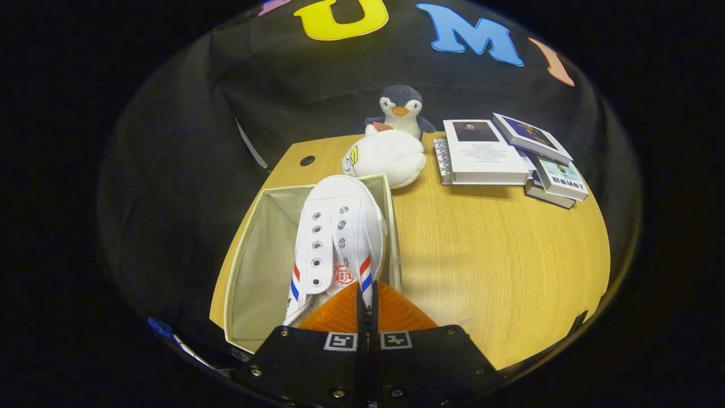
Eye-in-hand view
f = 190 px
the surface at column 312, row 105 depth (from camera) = 602 mm
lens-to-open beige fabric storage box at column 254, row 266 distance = 224 mm
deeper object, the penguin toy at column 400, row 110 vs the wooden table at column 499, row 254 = the penguin toy
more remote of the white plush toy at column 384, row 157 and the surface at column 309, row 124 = the surface at column 309, row 124
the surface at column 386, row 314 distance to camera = 95 mm
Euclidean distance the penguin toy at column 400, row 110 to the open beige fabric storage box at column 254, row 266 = 464 mm
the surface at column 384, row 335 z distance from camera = 69 mm
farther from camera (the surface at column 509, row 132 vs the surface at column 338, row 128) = the surface at column 338, row 128
